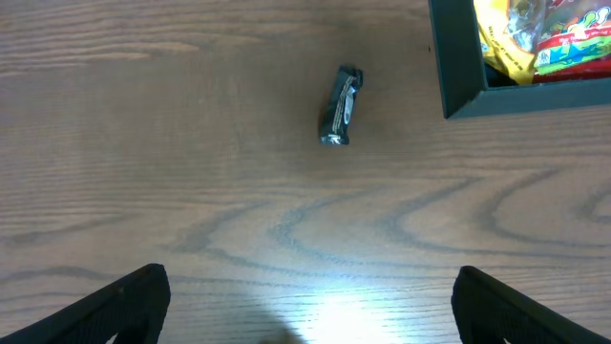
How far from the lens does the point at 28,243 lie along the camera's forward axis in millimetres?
340

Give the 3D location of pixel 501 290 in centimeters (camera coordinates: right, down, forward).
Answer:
(4.7, 2.9, 7.5)

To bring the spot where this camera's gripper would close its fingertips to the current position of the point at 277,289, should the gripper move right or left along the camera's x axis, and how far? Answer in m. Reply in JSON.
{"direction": "left", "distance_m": 0.031}

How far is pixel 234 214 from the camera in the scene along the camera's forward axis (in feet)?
1.07

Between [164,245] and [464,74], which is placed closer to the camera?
[464,74]

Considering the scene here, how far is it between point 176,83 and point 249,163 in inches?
5.02

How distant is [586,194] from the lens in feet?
1.00

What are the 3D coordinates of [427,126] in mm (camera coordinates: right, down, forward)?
(124, -48, 324)

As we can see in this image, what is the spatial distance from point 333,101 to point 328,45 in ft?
0.24

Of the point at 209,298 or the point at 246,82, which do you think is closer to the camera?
the point at 209,298

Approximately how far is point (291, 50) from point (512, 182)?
270 mm

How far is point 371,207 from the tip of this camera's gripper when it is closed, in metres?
0.23

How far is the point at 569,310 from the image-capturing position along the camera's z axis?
29.4 centimetres

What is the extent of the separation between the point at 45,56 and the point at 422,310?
1.672ft

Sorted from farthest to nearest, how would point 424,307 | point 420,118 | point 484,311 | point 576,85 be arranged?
point 420,118 → point 424,307 → point 576,85 → point 484,311

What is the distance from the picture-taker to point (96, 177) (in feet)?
1.13

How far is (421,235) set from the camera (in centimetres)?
31.2

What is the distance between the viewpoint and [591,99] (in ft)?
0.95

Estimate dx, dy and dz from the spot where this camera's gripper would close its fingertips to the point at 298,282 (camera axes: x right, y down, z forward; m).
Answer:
(-0.009, 0.078, 0.220)

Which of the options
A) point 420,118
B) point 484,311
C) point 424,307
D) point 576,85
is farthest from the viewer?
point 420,118

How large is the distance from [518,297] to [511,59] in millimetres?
282

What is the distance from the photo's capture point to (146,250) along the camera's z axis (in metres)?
0.33

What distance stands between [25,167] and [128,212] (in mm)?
138

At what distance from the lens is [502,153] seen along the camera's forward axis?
1.034ft

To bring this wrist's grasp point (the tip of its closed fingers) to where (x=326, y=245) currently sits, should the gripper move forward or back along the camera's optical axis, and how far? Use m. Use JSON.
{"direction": "forward", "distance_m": 0.222}

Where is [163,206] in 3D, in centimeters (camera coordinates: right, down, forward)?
(-15.6, 3.7, 33.4)
